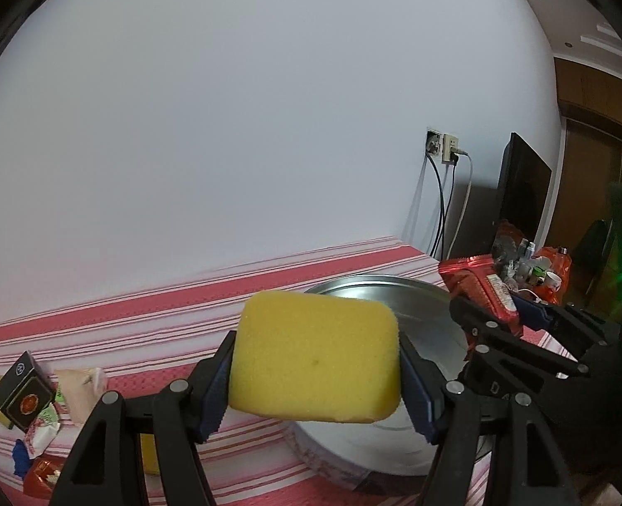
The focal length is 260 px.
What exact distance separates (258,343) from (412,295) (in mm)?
293

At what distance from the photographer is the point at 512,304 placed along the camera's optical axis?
135mm

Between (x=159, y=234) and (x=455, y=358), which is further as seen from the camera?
(x=159, y=234)

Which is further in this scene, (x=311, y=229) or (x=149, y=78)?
(x=311, y=229)

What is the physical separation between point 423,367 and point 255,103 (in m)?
0.441

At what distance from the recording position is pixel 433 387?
68 mm

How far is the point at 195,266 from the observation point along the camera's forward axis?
44.3 centimetres

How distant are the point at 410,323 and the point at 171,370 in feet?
1.047

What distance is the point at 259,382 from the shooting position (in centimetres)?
8.3

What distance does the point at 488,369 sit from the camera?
0.080 metres

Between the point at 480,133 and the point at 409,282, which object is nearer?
the point at 409,282

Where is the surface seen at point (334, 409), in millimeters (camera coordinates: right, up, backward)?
(8, -56, -80)

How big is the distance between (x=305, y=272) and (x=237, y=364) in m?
0.388

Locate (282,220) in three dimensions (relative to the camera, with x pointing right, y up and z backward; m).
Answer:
(-0.056, 0.064, -0.500)

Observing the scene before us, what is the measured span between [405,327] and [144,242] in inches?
17.23

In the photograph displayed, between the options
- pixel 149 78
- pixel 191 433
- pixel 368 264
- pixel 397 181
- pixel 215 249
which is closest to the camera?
pixel 191 433

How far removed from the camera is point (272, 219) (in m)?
0.489

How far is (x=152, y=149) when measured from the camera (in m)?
0.321

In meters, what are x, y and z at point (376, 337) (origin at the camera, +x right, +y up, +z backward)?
(0.026, -0.034, -0.096)

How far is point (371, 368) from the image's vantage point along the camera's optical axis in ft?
0.289

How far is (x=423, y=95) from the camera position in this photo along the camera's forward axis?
1.778ft

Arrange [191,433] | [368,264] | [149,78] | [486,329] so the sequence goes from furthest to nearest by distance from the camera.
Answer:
[368,264] → [149,78] → [486,329] → [191,433]

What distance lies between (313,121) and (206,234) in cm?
28.9
